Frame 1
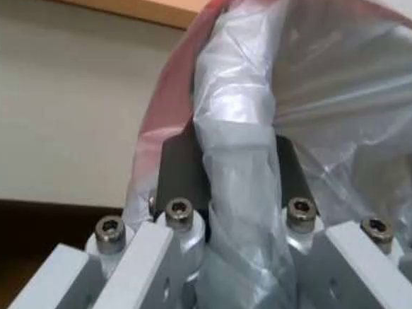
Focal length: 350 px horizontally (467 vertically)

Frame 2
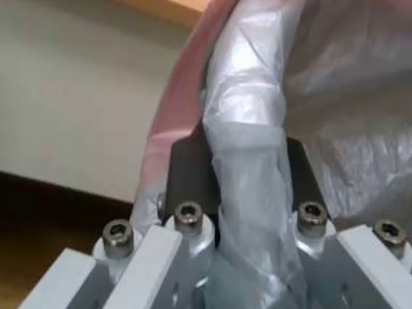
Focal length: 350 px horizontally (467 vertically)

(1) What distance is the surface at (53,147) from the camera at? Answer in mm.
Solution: 311 mm
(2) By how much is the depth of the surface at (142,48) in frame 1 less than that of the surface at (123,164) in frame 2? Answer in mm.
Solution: 45 mm
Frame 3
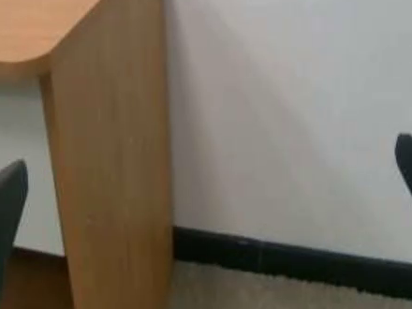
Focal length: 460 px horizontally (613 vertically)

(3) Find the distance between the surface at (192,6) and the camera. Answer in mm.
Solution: 650 mm
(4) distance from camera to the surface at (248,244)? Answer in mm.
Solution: 806 mm
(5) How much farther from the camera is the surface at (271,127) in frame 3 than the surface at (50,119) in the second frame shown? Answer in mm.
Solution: 408 mm
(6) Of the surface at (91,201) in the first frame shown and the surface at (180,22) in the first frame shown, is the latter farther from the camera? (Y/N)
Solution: N
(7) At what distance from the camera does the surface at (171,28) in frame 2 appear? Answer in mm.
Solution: 276 mm
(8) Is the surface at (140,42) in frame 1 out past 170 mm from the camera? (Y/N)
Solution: Y
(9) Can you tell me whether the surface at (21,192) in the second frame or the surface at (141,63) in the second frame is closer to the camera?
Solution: the surface at (141,63) in the second frame
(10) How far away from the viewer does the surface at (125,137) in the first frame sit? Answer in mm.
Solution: 312 mm
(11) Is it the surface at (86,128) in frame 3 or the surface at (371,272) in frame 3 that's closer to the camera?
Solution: the surface at (86,128) in frame 3
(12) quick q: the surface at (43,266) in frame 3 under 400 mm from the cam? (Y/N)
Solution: N
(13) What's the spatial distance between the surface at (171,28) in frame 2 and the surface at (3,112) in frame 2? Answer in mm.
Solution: 153 mm
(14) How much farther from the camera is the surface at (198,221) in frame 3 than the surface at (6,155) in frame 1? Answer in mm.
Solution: 529 mm
